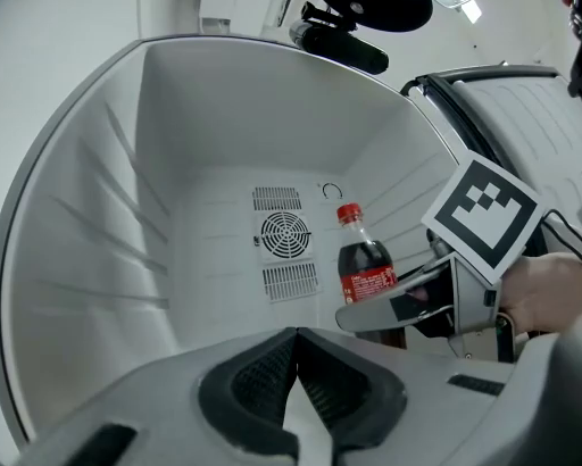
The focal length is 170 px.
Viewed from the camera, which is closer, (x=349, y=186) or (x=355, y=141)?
(x=355, y=141)

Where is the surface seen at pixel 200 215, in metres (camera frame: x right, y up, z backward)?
(-0.144, 0.029, -0.257)

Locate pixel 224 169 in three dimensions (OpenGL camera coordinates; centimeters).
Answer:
(-12.0, 11.5, -29.4)

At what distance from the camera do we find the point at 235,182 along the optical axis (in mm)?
298

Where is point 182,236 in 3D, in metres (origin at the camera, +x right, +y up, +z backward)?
(-0.164, -0.004, -0.235)

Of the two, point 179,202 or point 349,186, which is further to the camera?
point 349,186

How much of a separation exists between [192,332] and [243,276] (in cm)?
10.8

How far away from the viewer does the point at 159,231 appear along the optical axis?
0.604ft

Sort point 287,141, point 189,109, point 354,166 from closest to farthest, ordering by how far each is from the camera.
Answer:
point 189,109, point 287,141, point 354,166

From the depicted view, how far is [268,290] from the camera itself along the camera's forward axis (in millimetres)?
250

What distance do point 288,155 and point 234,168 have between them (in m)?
0.10

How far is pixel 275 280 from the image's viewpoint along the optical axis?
10.21 inches

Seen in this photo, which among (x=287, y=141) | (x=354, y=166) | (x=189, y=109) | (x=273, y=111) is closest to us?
(x=189, y=109)

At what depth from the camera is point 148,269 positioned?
149 millimetres

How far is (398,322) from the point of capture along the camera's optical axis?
4.26 inches

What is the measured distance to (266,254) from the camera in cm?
26.9

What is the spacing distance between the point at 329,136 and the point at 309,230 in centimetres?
16.8

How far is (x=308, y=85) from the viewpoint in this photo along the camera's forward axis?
0.611 ft

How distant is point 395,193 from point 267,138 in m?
0.23

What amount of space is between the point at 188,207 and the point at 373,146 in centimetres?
34.6

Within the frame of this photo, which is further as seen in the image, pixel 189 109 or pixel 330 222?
pixel 330 222

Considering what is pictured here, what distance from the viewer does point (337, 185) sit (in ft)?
1.21

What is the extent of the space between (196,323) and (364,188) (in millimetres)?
379
